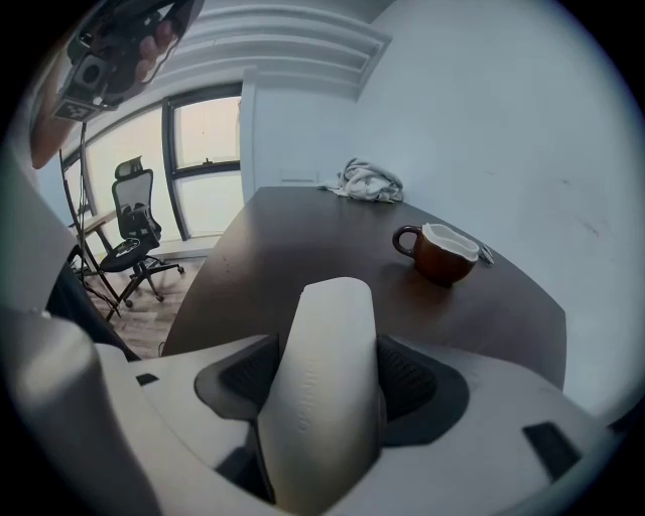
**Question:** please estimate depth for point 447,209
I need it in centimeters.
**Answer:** Roughly 59.3 centimeters.

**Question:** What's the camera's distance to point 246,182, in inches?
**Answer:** Maybe 52.1 inches.

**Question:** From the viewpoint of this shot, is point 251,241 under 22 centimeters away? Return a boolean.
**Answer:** false

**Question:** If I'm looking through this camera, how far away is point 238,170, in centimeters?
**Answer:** Its depth is about 148.0 centimeters.

